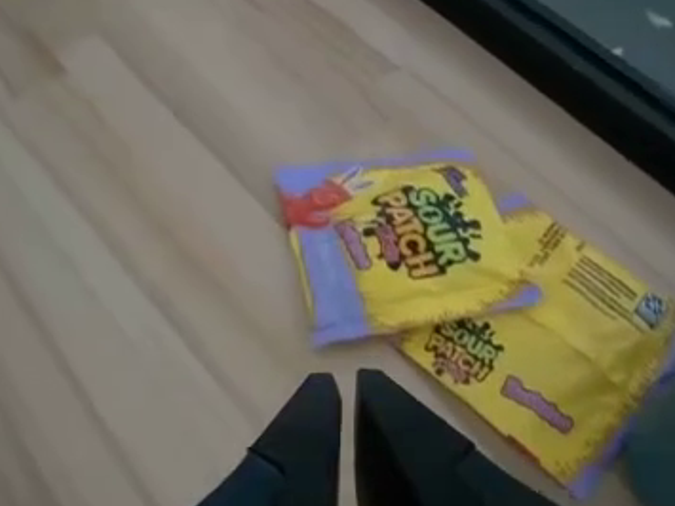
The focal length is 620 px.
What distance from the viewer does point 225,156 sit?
25.1cm

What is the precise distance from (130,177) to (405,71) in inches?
5.08

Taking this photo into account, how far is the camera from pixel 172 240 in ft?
0.752

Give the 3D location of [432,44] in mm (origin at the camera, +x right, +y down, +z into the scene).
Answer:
(42, -94, 292)

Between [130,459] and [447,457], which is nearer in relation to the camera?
[447,457]

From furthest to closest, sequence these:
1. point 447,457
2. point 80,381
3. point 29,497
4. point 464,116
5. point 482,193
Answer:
point 464,116 → point 482,193 → point 80,381 → point 29,497 → point 447,457

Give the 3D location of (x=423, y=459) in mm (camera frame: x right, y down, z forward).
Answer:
(10, 24, 71)

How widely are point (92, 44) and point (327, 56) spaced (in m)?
0.108

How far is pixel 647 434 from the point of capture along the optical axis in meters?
0.187

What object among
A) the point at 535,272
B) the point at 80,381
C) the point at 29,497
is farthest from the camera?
the point at 535,272

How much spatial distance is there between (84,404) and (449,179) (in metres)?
0.156

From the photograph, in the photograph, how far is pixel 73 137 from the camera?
0.820 ft

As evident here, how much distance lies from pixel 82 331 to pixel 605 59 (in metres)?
0.230

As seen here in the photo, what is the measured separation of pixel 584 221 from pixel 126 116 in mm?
189

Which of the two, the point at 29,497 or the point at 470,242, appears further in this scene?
the point at 470,242

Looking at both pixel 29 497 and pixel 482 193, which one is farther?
pixel 482 193

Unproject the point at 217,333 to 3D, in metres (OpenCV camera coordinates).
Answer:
(-0.042, 0.028, 0.212)

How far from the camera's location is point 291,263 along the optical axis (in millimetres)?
229

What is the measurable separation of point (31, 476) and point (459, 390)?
14.0 centimetres

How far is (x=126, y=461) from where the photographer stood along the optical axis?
0.614ft

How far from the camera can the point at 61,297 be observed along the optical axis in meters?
0.213

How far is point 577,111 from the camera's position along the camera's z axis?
274mm

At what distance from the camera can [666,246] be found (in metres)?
0.247
